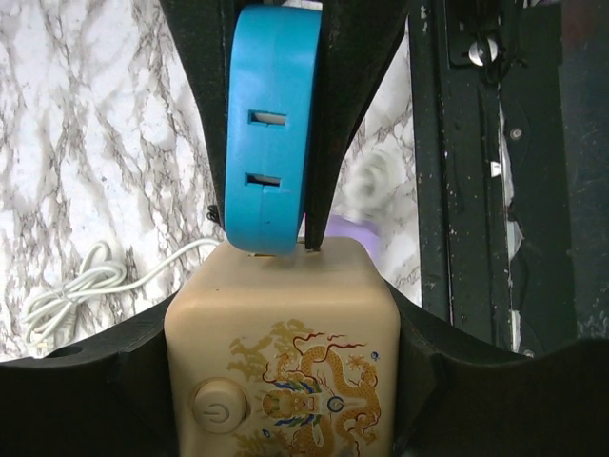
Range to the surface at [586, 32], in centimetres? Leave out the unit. 39.0
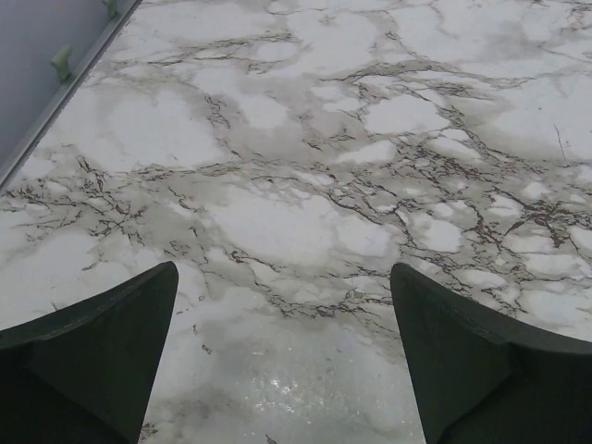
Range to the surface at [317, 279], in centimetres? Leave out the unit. 20.1
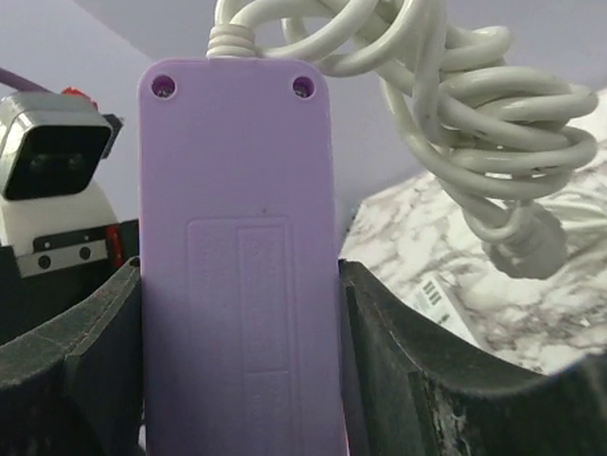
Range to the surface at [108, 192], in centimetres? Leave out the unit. 78.7
